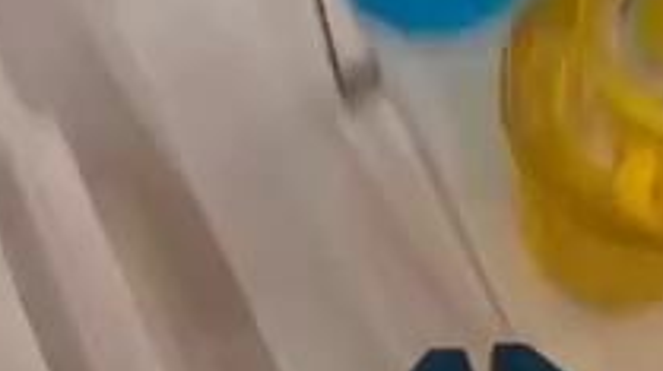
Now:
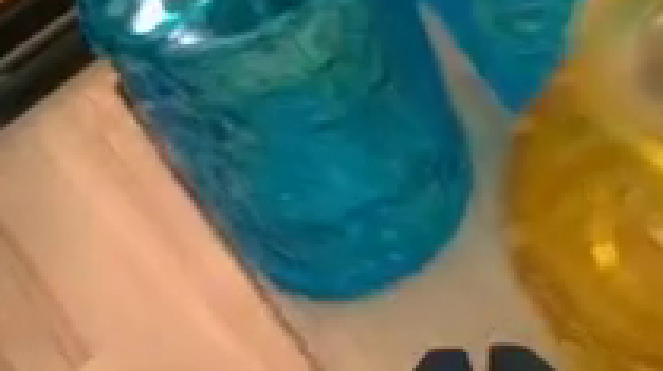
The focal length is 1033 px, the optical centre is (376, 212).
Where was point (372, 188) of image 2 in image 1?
out of view
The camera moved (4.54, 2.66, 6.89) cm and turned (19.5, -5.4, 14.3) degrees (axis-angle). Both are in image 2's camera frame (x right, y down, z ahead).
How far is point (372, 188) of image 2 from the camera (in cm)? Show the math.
In image 1: out of view, so can't triangulate
Depth: about 21.4 cm
